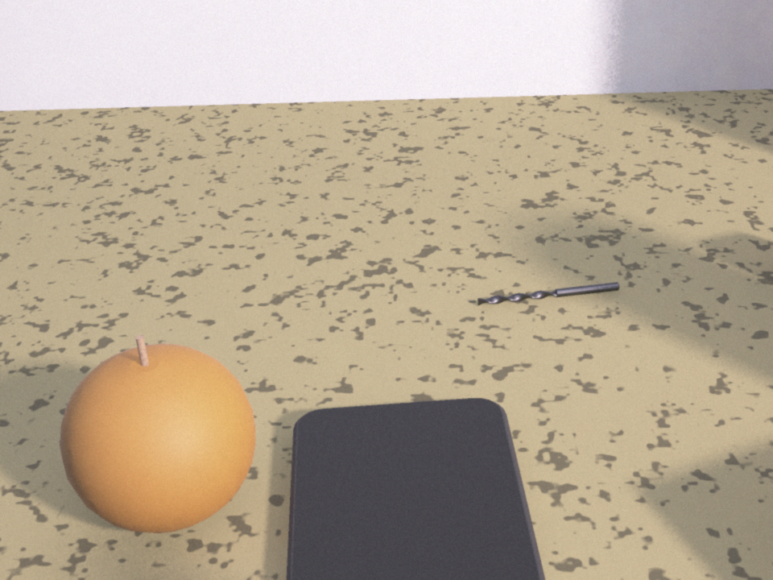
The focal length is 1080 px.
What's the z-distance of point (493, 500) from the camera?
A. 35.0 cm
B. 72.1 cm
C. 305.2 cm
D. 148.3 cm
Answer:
A
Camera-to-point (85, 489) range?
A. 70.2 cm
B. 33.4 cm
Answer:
B
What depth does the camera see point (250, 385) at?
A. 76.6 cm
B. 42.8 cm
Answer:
B
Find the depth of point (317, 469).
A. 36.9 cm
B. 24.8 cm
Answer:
A
